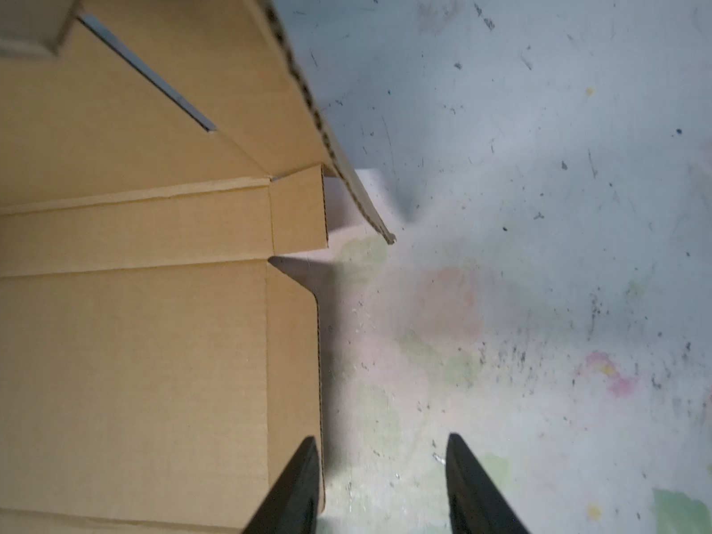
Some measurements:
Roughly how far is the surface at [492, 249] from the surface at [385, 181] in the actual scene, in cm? About 7.9 cm.
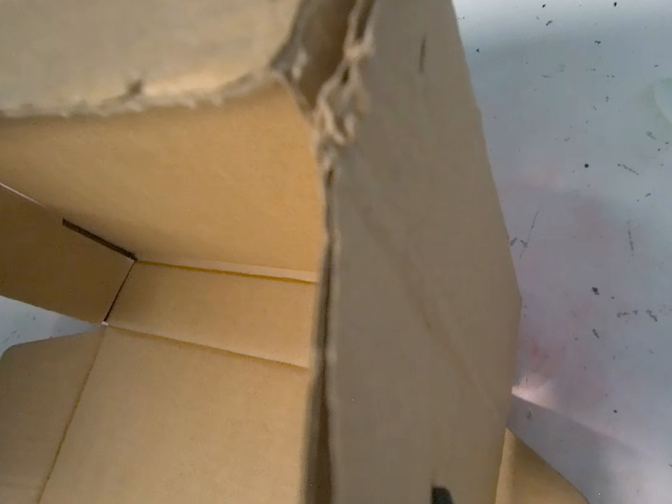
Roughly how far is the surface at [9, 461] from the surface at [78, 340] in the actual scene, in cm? About 7.7 cm.
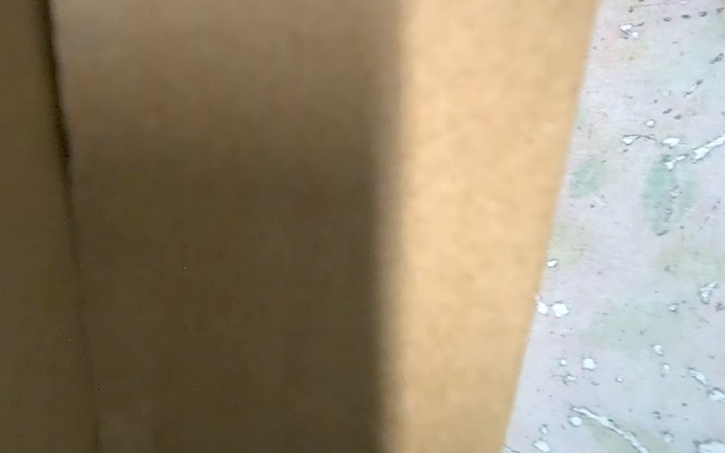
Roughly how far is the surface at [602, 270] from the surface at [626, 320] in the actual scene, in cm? About 2.7 cm.
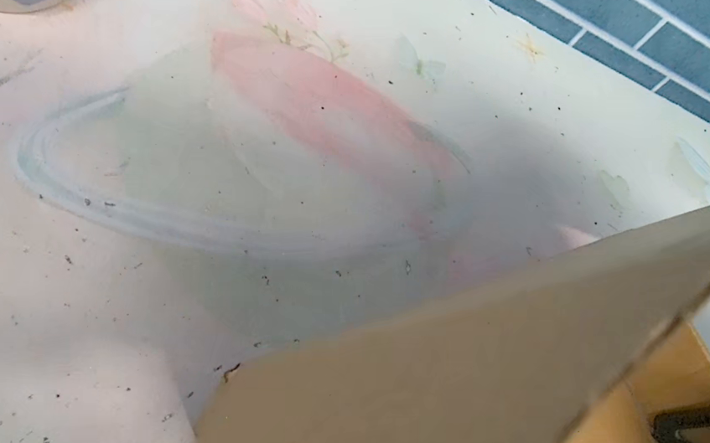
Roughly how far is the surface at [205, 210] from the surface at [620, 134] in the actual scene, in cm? About 42.7 cm.
